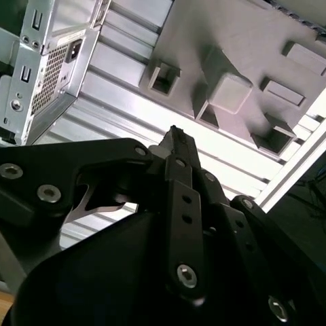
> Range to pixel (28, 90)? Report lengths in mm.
About 191 millimeters.
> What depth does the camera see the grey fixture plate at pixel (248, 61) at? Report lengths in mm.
About 329 millimeters.
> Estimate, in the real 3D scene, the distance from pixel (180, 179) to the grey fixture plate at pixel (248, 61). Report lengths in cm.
About 27.6 centimeters.
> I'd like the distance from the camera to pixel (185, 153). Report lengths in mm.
About 134 millimeters.
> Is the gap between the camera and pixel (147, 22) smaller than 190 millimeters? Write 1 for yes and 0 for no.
0
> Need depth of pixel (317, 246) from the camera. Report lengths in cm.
About 162.7 centimeters.
